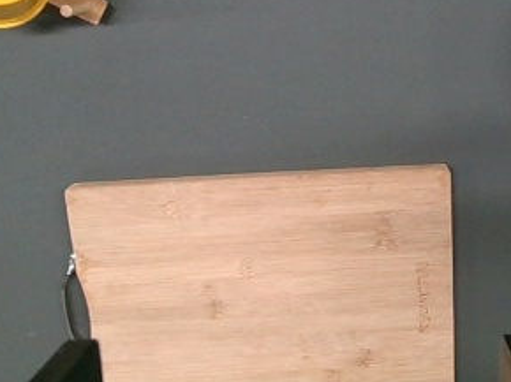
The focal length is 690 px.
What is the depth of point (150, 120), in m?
0.584
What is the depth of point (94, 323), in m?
0.612
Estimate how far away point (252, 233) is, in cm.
59.2
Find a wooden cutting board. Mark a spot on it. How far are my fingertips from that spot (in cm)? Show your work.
Where the fingertips would meet: at (304, 381), depth: about 16.4 cm
Wooden cutting board: at (277, 296), depth: about 60.6 cm
Ahead = object depth - fingertip depth = 60.6 - 16.4 = 44.2 cm
Right of the fingertips: about -5.1 cm
Down from the fingertips: about 9.1 cm
Distance = sqrt(ahead^2 + right^2 + down^2) = sqrt(44.2^2 + (-5.1)^2 + 9.1^2) = 45.4 cm
